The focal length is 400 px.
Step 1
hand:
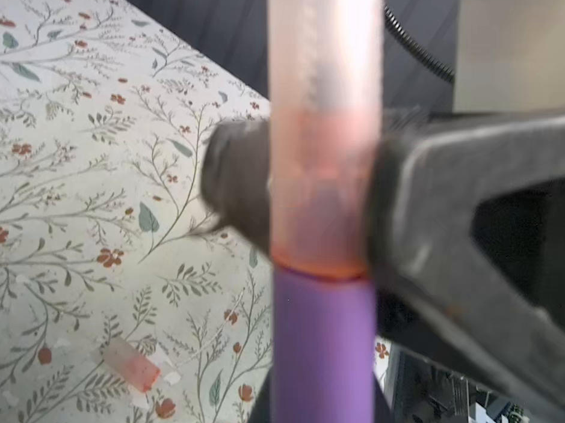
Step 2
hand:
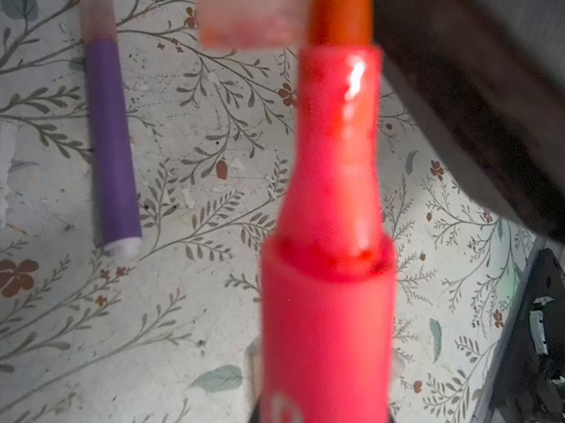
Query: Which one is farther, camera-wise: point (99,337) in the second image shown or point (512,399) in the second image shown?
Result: point (512,399) in the second image shown
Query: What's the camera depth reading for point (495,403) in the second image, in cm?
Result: about 31.6 cm
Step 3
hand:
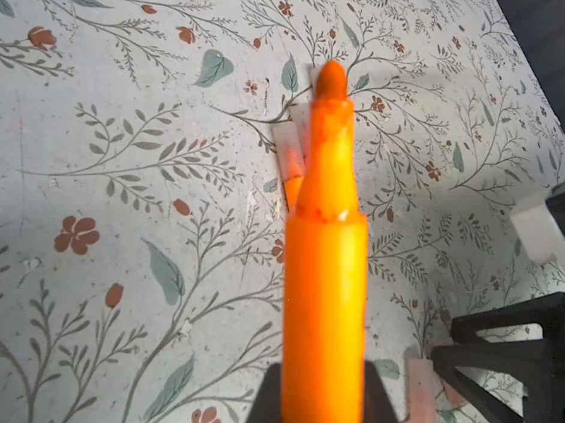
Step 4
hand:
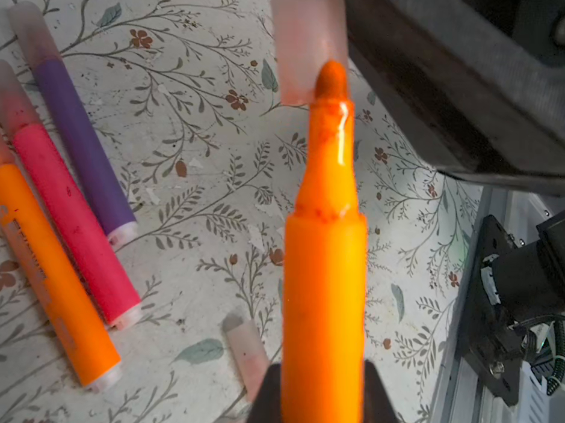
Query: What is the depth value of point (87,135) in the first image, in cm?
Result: about 41.1 cm
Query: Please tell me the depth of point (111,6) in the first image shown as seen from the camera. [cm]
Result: about 59.6 cm
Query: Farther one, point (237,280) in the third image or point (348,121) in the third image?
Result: point (237,280) in the third image
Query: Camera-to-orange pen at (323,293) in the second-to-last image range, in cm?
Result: about 6.9 cm
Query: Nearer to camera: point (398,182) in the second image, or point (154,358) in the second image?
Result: point (154,358) in the second image
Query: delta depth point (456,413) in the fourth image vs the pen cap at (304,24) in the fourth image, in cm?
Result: about 23.3 cm
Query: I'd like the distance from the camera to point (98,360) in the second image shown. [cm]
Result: about 17.8 cm
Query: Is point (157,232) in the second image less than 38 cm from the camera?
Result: yep
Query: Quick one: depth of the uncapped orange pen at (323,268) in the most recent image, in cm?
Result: about 6.8 cm
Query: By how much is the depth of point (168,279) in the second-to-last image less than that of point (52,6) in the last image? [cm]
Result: 3.9 cm
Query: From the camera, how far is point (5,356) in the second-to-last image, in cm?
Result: about 16.4 cm
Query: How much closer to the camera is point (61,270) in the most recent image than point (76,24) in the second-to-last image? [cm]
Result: 2.8 cm
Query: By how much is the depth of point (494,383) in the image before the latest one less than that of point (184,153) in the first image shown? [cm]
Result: 14.8 cm
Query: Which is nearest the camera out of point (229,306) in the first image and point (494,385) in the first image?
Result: point (494,385) in the first image
